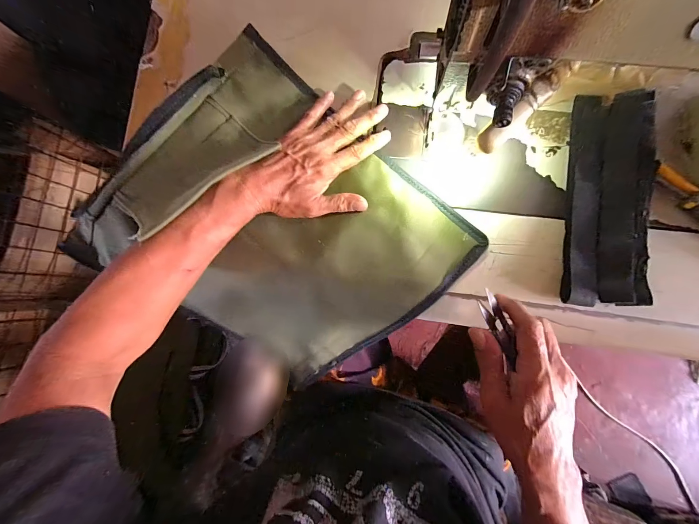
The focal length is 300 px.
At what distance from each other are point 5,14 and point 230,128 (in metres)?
0.70

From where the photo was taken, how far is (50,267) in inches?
29.52

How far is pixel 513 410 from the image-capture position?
23.9 cm

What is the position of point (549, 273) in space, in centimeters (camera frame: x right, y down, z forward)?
(21.0, 1.1, 31.2)

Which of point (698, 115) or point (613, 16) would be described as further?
point (698, 115)

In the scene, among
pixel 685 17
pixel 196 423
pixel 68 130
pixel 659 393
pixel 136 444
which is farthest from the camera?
pixel 659 393

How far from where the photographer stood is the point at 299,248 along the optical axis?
33.5 cm

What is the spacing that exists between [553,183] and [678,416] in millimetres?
1173

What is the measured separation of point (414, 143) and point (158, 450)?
0.75 meters

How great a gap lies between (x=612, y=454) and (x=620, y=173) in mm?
1103

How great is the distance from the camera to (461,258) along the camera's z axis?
314mm

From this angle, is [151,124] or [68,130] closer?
[151,124]

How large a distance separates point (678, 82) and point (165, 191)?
575 mm

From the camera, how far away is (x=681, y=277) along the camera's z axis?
29.2cm

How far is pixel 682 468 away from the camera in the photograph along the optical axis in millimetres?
936

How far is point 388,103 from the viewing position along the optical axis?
0.35m

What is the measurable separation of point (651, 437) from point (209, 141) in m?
1.45

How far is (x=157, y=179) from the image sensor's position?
33.3cm

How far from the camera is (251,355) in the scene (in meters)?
0.76

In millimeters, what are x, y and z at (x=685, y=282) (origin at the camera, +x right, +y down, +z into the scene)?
(328, 19, 292)

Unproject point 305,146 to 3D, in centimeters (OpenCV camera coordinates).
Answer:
(-4.6, -12.3, 31.6)

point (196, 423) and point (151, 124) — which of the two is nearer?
point (151, 124)

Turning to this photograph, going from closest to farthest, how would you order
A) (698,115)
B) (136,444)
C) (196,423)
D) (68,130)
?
(698,115) → (136,444) → (196,423) → (68,130)
